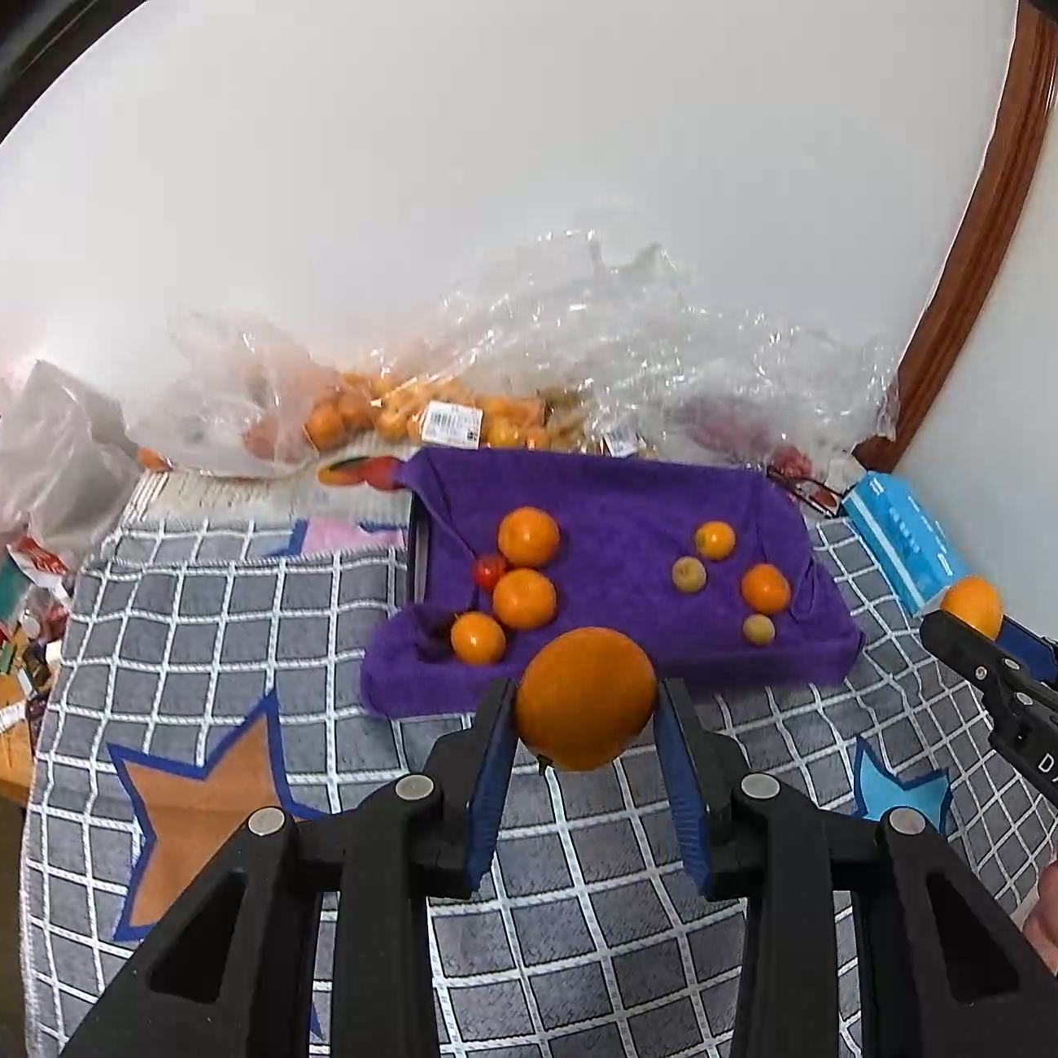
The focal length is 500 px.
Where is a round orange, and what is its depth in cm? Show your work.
Pixel: (586, 692)
Endpoints: (531, 750), (637, 645)
Size in the image = sqrt((637 - 531)^2 + (750 - 645)^2) = 149 px
Actual size: about 3.4 cm
Depth = focal length * actual size / size in the image = 500 * 3.4 / 149 = 11.4 cm
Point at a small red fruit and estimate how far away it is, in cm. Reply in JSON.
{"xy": [487, 570], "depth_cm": 33.0}
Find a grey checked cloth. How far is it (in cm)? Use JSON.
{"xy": [586, 946], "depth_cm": 20.0}
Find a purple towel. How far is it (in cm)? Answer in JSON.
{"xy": [627, 516], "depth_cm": 43.0}
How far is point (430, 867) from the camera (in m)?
0.062
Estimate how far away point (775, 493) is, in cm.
45.9
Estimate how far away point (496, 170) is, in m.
0.346
